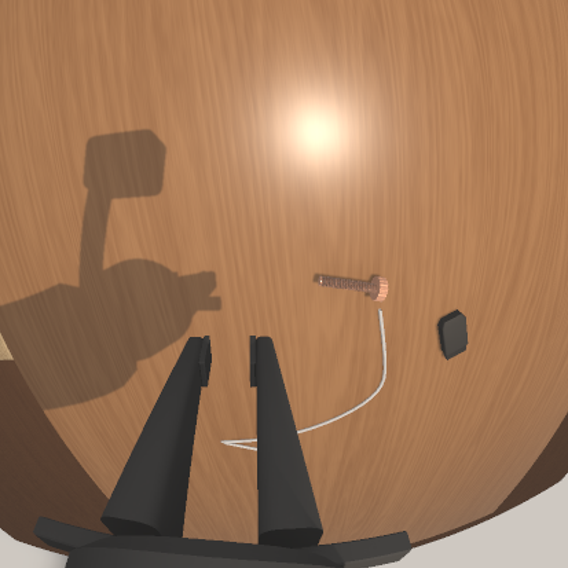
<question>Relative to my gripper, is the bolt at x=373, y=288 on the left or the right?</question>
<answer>right</answer>
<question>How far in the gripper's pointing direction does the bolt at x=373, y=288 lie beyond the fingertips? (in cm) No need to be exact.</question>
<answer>around 10 centimetres</answer>
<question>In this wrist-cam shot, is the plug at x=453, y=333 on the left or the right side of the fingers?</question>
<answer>right</answer>
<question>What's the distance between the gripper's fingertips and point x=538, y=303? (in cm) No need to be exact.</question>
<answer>around 35 centimetres</answer>
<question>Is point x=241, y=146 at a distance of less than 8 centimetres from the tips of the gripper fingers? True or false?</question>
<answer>false</answer>
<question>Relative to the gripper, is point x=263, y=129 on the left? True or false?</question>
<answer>false</answer>
